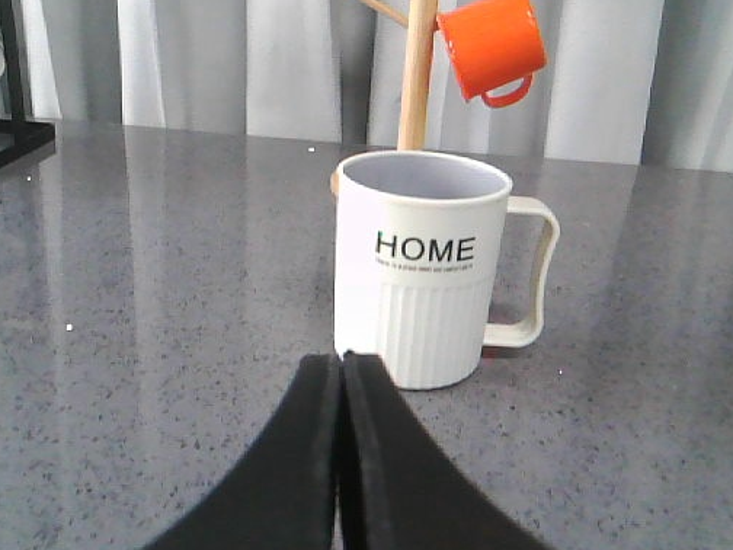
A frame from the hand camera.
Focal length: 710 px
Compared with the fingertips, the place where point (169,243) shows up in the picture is higher.
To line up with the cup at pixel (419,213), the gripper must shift right.
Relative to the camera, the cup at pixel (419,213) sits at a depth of 31 cm.
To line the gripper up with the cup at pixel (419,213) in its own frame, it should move 3 cm right and 3 cm down.
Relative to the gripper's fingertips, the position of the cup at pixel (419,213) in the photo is higher.
